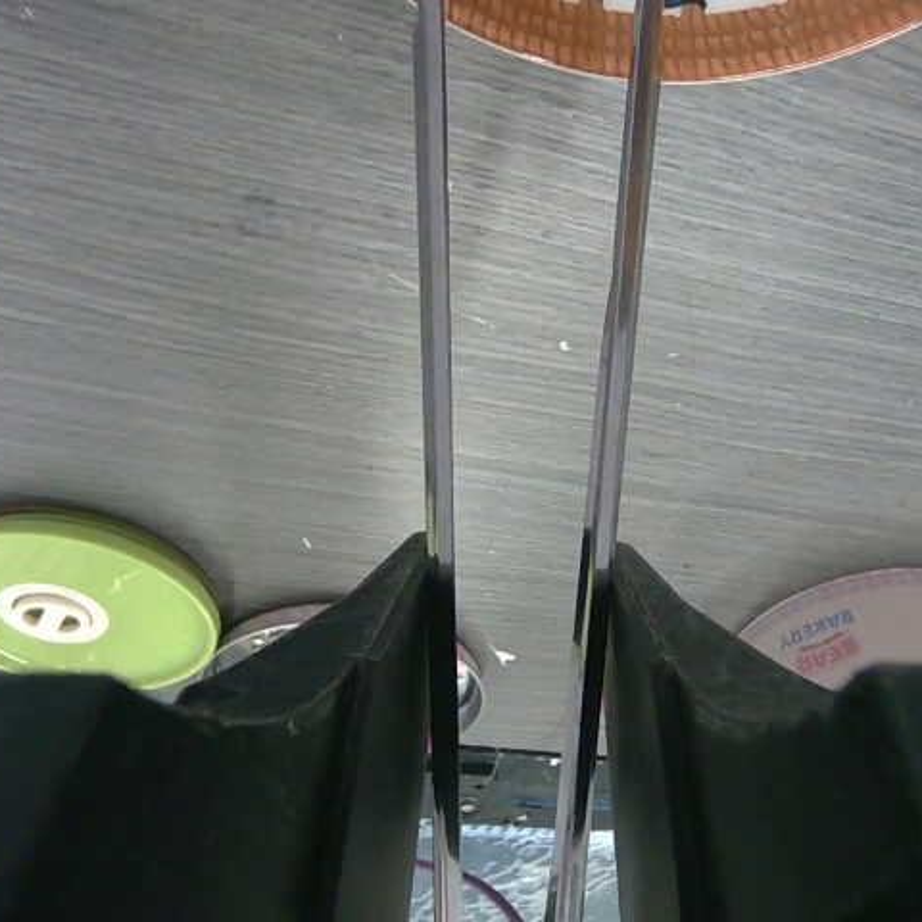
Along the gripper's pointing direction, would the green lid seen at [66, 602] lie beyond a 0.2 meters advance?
No
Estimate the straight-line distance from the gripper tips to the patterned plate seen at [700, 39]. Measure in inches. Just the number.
4.3
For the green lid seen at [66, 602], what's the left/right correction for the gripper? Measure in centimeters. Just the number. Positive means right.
-18.8
